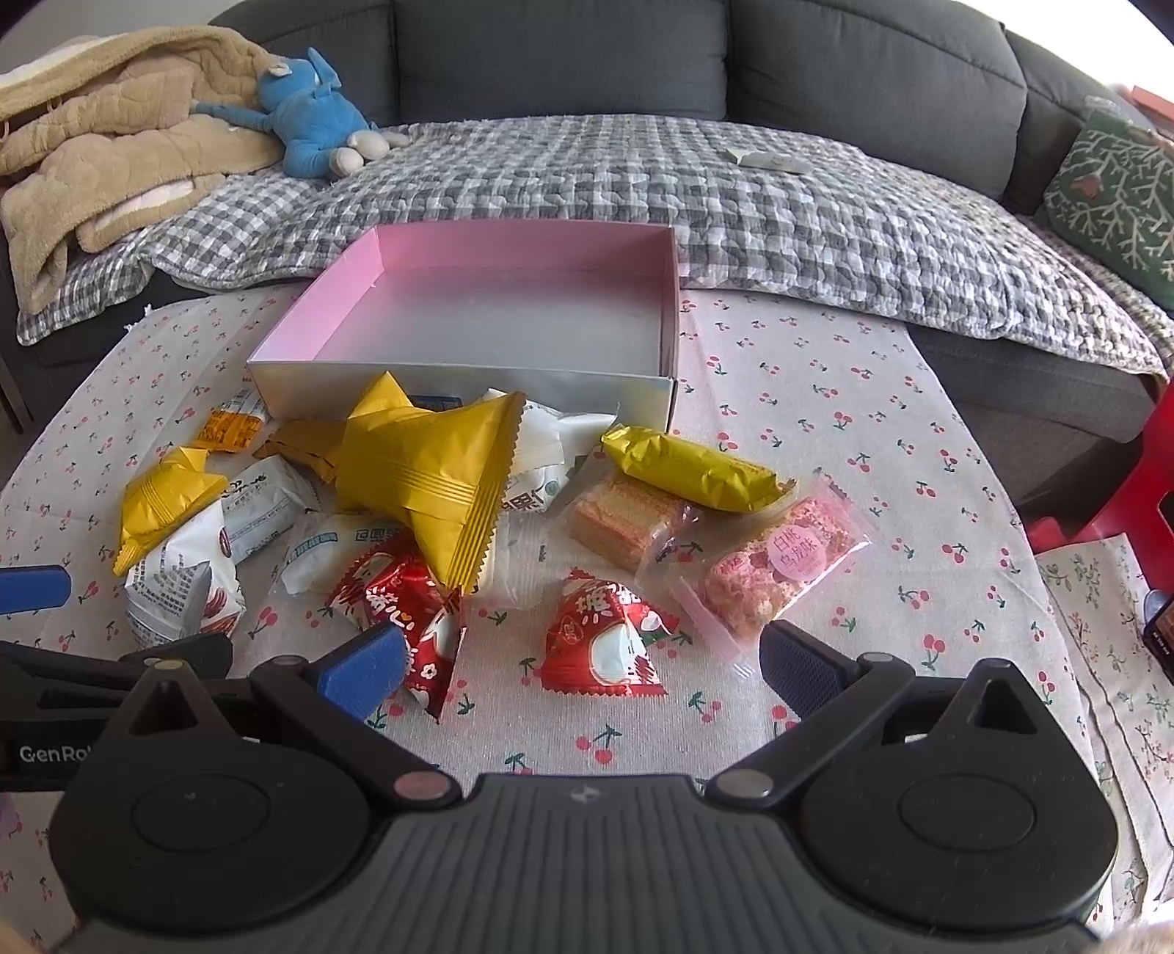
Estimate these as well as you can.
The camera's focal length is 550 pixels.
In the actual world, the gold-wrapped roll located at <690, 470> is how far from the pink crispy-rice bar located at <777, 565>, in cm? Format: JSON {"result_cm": 5.4}
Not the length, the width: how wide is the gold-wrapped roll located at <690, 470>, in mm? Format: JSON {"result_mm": 25}
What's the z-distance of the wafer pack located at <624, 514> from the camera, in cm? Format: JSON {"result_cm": 23.4}
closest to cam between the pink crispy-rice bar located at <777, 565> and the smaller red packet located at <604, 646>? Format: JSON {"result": "smaller red packet"}
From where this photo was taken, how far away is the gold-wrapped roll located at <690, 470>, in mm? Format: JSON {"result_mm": 226}
